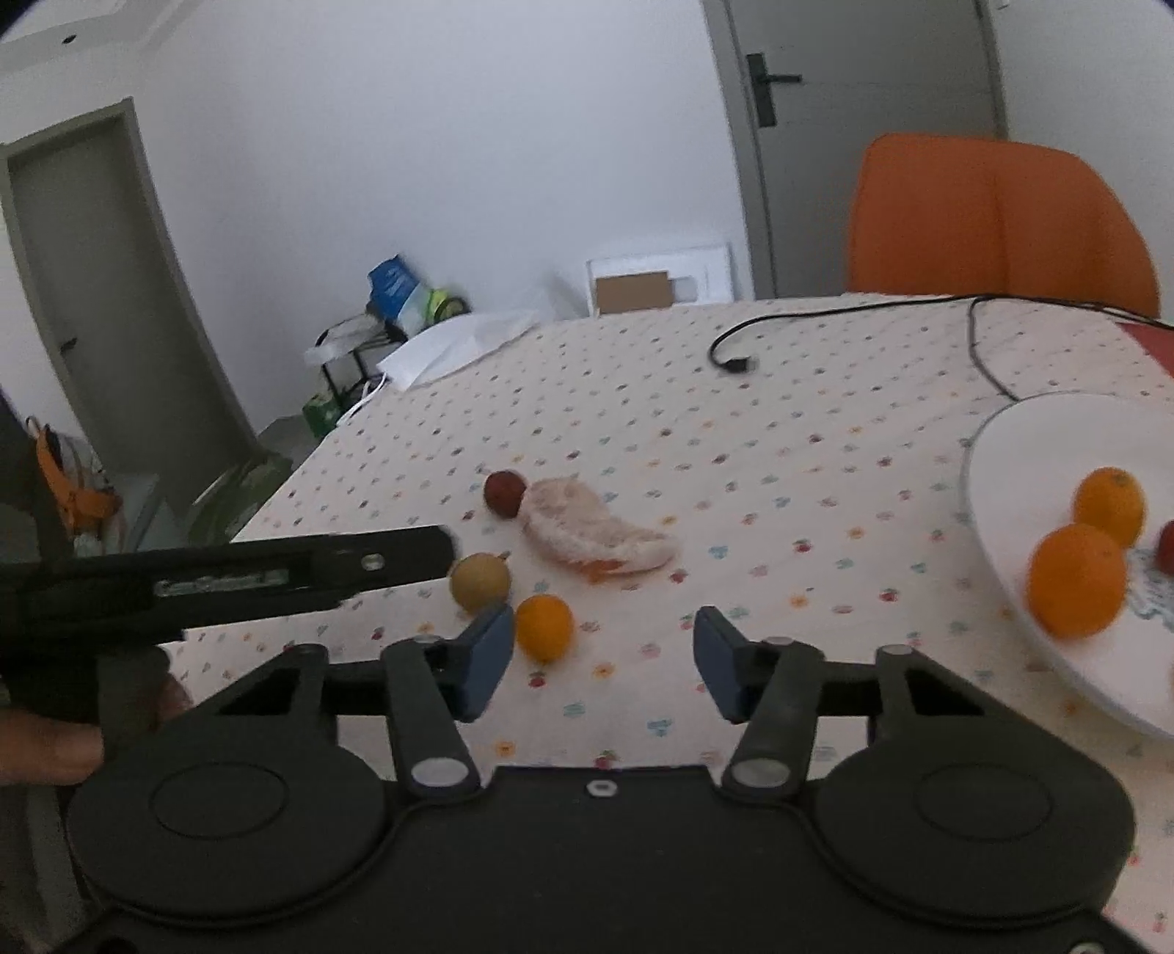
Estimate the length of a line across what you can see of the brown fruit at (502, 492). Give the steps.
Actual size ≈ 2.4 cm
Edge pixels: (496, 513), (510, 470)
Size in the image = √((510 - 496)² + (513 - 470)²) = 45 px
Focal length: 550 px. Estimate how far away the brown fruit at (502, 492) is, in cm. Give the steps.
Depth = focal length · actual size / size in the image = 550 · 2.4 / 45 = 29.3 cm
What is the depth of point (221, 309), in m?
2.10
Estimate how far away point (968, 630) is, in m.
0.17
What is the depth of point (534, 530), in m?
0.24
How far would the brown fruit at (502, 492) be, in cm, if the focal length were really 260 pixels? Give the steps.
Depth = focal length · actual size / size in the image = 260 · 2.4 / 45 = 13.9 cm
